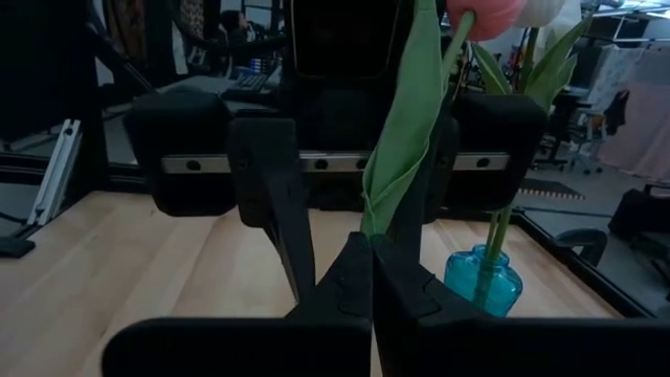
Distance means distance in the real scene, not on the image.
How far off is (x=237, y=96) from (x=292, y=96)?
871 mm

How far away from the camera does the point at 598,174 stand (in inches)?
171.95

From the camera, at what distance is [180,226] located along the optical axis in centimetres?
46.1

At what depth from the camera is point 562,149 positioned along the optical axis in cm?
457.3

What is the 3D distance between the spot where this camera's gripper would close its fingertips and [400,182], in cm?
2.8

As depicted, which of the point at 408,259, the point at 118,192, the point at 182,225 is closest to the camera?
the point at 408,259

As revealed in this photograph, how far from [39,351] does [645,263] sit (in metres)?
3.125

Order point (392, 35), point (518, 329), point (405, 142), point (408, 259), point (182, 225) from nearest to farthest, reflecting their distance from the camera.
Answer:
point (518, 329) → point (408, 259) → point (405, 142) → point (392, 35) → point (182, 225)

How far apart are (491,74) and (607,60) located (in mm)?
5366

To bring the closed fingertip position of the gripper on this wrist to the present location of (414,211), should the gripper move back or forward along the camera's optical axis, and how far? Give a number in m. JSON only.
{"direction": "forward", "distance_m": 0.022}

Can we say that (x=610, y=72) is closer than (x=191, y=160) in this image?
No

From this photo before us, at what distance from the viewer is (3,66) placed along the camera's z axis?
0.392 metres

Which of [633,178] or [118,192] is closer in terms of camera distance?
[118,192]

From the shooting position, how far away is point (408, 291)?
68 mm

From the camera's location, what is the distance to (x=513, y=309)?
0.402m

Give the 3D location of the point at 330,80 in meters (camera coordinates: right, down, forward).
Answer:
(-0.004, -0.052, 0.161)

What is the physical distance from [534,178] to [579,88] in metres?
1.502

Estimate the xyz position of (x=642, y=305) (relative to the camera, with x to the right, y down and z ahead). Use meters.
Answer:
(0.373, 0.141, 0.413)

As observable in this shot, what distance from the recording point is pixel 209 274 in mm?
381

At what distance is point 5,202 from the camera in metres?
0.448

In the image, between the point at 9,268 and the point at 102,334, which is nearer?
the point at 102,334

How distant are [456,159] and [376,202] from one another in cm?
6.5

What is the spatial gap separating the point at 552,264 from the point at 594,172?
499.3cm

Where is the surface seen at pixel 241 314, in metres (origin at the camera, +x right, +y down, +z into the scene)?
(-0.095, 0.122, 0.334)

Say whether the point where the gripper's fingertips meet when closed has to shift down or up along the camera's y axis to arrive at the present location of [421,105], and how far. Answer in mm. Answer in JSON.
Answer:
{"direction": "up", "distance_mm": 49}

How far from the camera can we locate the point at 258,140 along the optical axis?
0.438ft

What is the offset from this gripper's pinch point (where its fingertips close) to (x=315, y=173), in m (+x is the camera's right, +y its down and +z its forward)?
(-0.022, -0.027, 0.059)
